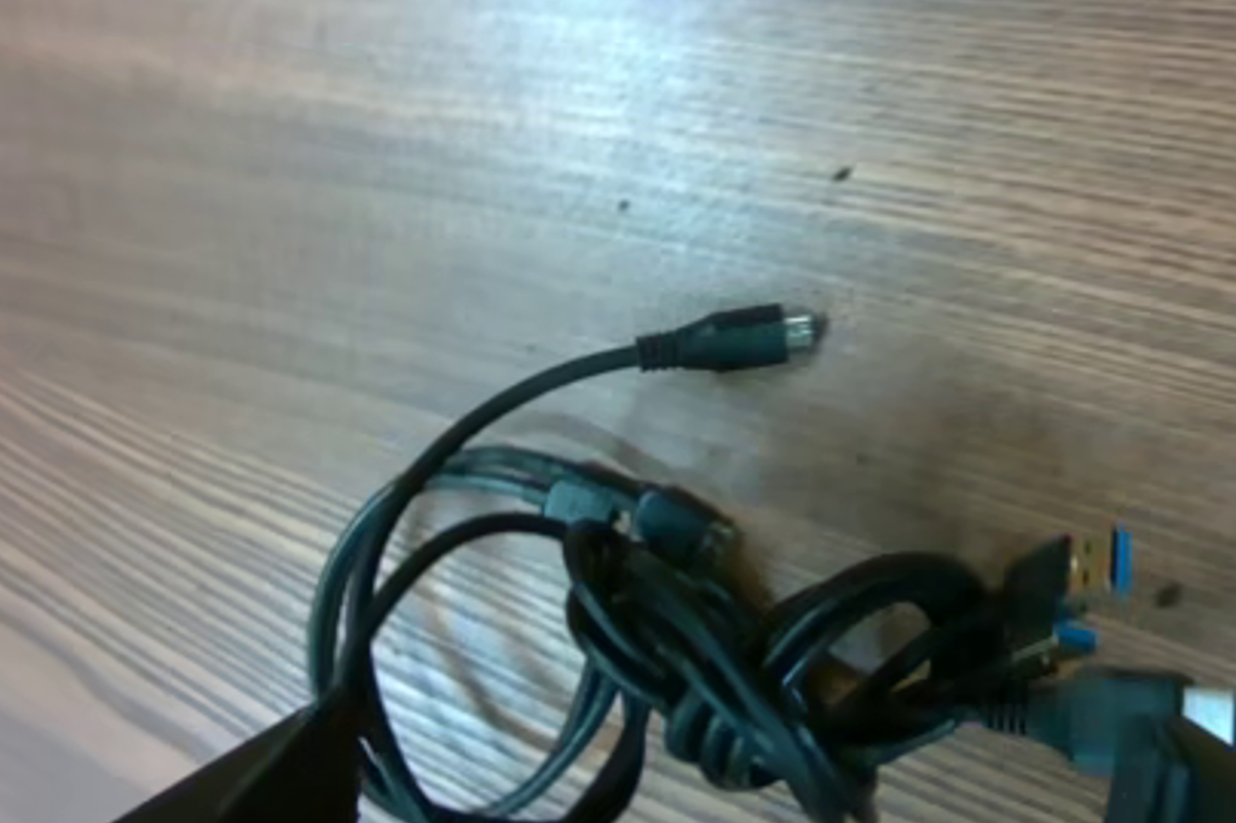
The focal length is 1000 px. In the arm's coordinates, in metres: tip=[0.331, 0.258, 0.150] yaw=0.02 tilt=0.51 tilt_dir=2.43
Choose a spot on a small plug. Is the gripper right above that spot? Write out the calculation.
Small plug: at (748, 338)
Where the gripper would land: (1006, 483)
Error right in the image: about -0.066 m
Error up in the image: about 0.034 m
Image right, in the arm's axes = (cos(yaw), sin(yaw)) = (cos(0.02), sin(0.02)) = (1.000, 0.020)
Image up, in the arm's axes = (-sin(yaw), cos(yaw)) = (-0.020, 1.000)
Move = error right * image right + error up * image up = -0.066 * (1.000, 0.020) + 0.034 * (-0.020, 1.000) = (-0.067, 0.033) m
Goal = tip + move = (0.331, 0.258) + (-0.067, 0.033) = (0.264, 0.291) m
Distance to move = sqrt((-0.067)^2 + 0.033^2) = 0.075 m
Lined up (within 0.02 m)? 0.075 >= 0.02, so no
